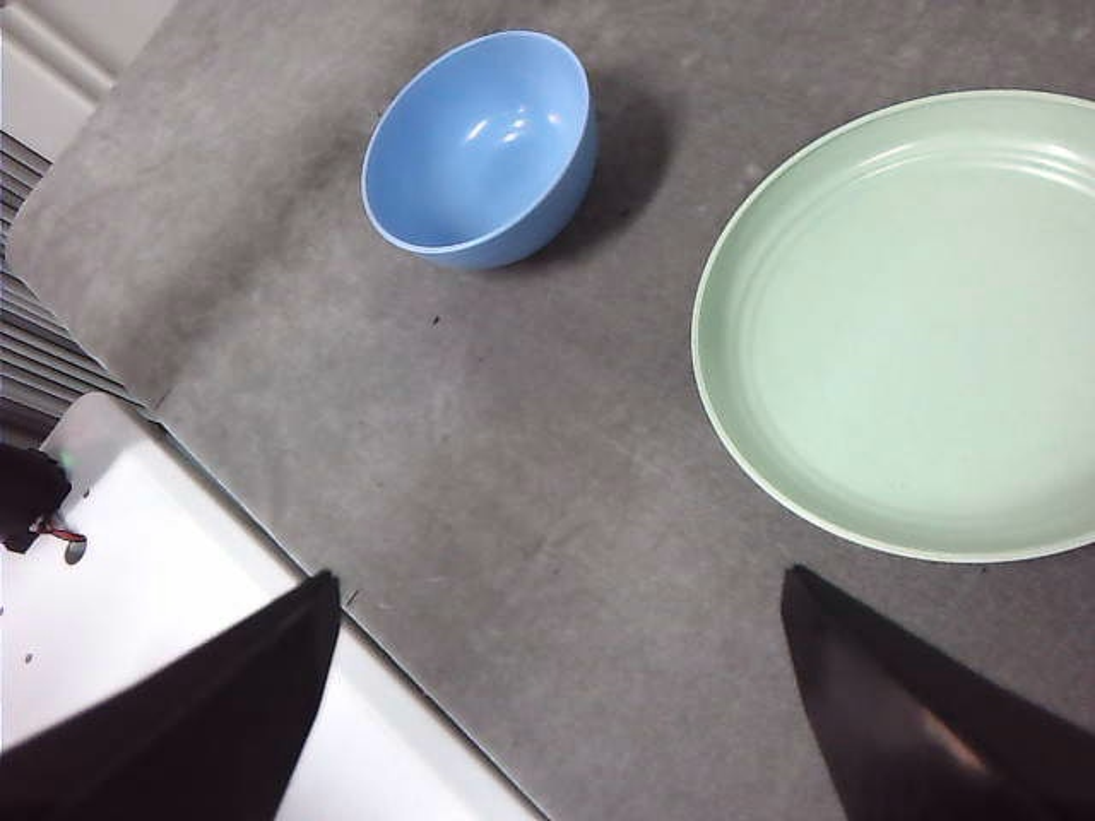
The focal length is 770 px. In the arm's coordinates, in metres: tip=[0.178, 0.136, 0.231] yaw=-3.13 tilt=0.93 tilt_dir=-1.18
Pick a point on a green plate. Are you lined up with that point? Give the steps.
Green plate: pixel (916, 325)
Going straight down, the gripper lands at: (805, 713)
Gap right in the image ≈ 0.067 m
Gap up in the image ≈ 0.148 m
Image right, in the arm's axes = (cos(yaw), sin(yaw)) = (cos(-3.13), sin(-3.13)) = (-1.000, -0.012)
Image up, in the arm's axes = (-sin(yaw), cos(yaw)) = (0.012, -1.000)
Move = gap right * image right + gap up * image up = 0.067 * (-1.000, -0.012) + 0.148 * (0.012, -1.000) = (-0.065, -0.149) m
Target = tip + move = (0.178, 0.136) + (-0.065, -0.149) = (0.113, -0.013) m
Distance to move = sqrt((-0.065)^2 + (-0.149)^2) = 0.163 m
Lined up (within 0.02 m)? 0.163 >= 0.02, so no
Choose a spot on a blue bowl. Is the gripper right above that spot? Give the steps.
Blue bowl: pixel (481, 147)
Going straight down, the gripper lands at: (805, 713)
Gap right in the image ≈ -0.140 m
Gap up in the image ≈ 0.317 m
Image right, in the arm's axes = (cos(yaw), sin(yaw)) = (cos(-3.13), sin(-3.13)) = (-1.000, -0.012)
Image up, in the arm's axes = (-sin(yaw), cos(yaw)) = (0.012, -1.000)
Move = gap right * image right + gap up * image up = -0.140 * (-1.000, -0.012) + 0.317 * (0.012, -1.000) = (0.144, -0.315) m
Target = tip + move = (0.178, 0.136) + (0.144, -0.315) = (0.322, -0.179) m
Distance to move = sqrt(0.144^2 + (-0.315)^2) = 0.346 m
Lined up (within 0.02 m)? 0.346 >= 0.02, so no
